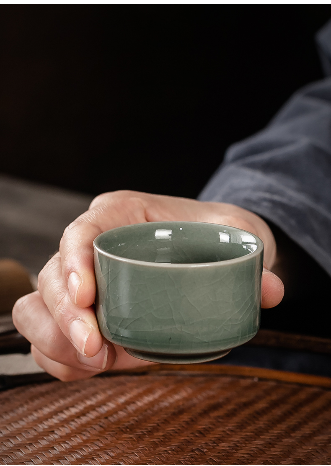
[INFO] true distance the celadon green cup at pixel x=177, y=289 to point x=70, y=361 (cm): 10.6
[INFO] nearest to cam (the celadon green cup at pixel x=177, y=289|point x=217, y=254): celadon green cup at pixel x=177, y=289
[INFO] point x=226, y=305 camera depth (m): 0.306
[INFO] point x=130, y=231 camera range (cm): 35.5
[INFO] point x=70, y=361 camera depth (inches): 14.8
